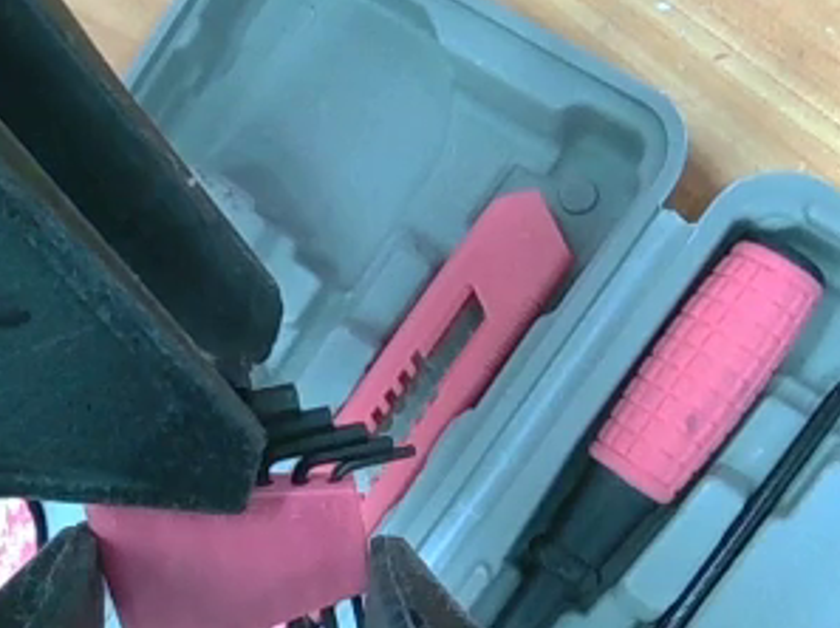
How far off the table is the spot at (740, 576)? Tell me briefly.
It's 1.9 centimeters up.
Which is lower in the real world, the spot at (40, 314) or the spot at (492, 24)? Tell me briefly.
The spot at (492, 24) is lower.
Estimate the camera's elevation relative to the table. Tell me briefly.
It's 25.3 centimeters up.
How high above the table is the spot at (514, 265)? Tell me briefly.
Its height is 1.7 centimeters.
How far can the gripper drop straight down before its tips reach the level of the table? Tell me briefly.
The tips are 11.3 centimeters up.
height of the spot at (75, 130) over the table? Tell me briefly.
Its height is 13.0 centimeters.
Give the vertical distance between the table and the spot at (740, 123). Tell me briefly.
Its height is 0.0 centimeters.
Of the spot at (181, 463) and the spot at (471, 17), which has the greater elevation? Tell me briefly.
It's the spot at (181, 463).
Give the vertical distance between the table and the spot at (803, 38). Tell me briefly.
It's 0.0 centimeters up.
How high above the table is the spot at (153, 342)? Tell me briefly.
It's 14.4 centimeters up.
